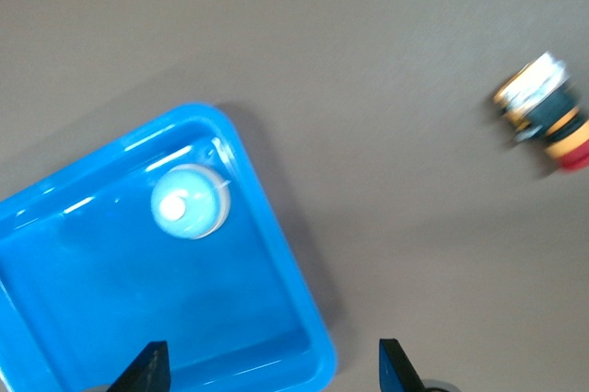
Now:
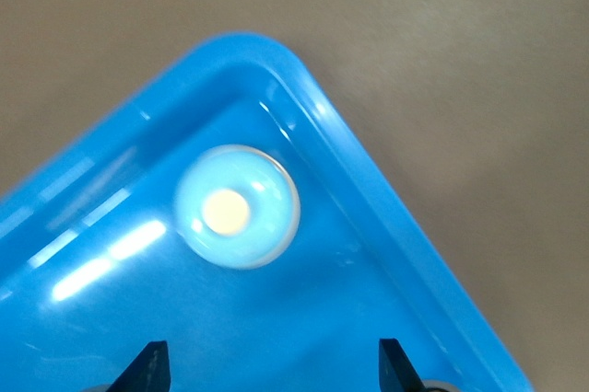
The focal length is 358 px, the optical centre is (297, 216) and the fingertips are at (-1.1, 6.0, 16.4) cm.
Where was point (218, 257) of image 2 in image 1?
[170, 230]
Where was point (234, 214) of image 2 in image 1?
[176, 210]
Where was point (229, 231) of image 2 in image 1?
[173, 219]
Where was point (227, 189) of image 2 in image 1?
[175, 194]
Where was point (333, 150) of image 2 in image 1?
[243, 180]
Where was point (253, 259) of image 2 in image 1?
[191, 234]
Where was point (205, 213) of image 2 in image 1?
[161, 206]
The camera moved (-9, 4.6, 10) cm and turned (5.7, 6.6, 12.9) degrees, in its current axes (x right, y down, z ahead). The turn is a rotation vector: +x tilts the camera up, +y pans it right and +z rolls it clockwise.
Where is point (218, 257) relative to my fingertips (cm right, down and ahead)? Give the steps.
Match in image 1: (170, 230)
Lens distortion: small
Without the rotation = (170, 230) rotated by (-5.7, -6.6, -12.9) degrees = (131, 302)
Parallax in x = 131 − 218 = -87 px
Pixels from centre = 131 − 297 = -166 px
Depth = (focal length × move right − pixels from centre × move ahead) ÷ parallax = (358 × (-9) − (-166) × 10) ÷ (-87) = (-3222 − (-1660)) ÷ (-87) = -1562 ÷ (-87) = 18.0 cm
Right of the camera = (x − centre x) × depth ÷ focal length = (218 − 297) × 18.0 ÷ 358 = -4.0 cm
Down from the camera = (y − centre y) × depth ÷ focal length = (257 − 216) × 18.0 ÷ 358 = 2.1 cm
From the fingertips = (right, down, depth) − fingertips = (-4.0, 2.1, 18.0) − (-1.1, 6.0, 16.4) = (-2.9, -3.9, 1.6) cm
Between the fingers? no
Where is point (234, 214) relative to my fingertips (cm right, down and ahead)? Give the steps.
Match in image 1: (176, 210)
Lens distortion: small
Without the rotation = (176, 210) rotated by (-5.7, -6.6, -12.9) degrees = (133, 280)
Parallax in x = 133 − 234 = -101 px
Pixels from centre = 133 − 297 = -164 px
Depth = (focal length × move right − pixels from centre × move ahead) ÷ parallax = (358 × (-9) − (-164) × 10) ÷ (-101) = (-3222 − (-1640)) ÷ (-101) = -1582 ÷ (-101) = 15.7 cm
Right of the camera = (x − centre x) × depth ÷ focal length = (234 − 297) × 15.7 ÷ 358 = -2.8 cm
Down from the camera = (y − centre y) × depth ÷ focal length = (214 − 216) × 15.7 ÷ 358 = -0.1 cm
From the fingertips = (right, down, depth) − fingertips = (-2.8, -0.1, 15.7) − (-1.1, 6.0, 16.4) = (-1.7, -6.1, -0.7) cm
Between the fingers? no
